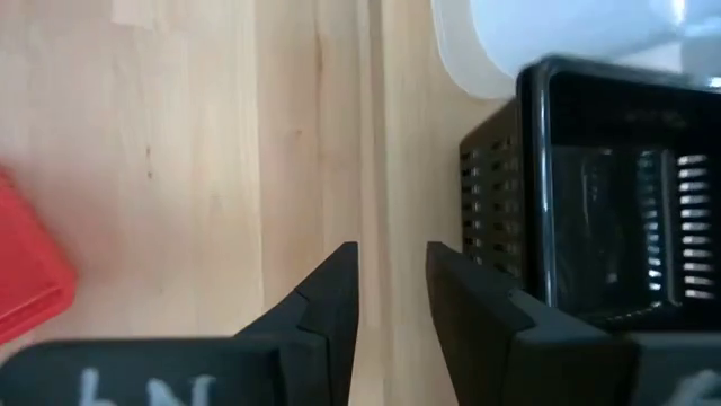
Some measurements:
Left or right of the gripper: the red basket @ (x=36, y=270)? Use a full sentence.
With the gripper as reference, the red basket sits to the left.
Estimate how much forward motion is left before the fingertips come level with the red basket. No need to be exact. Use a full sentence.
Along the tool axis, the red basket sits beyond the tool tip by 10 cm.
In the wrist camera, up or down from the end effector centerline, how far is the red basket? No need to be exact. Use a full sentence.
From the hand camera's perspective, the red basket is offset from the gripper centerline by 6 cm down.
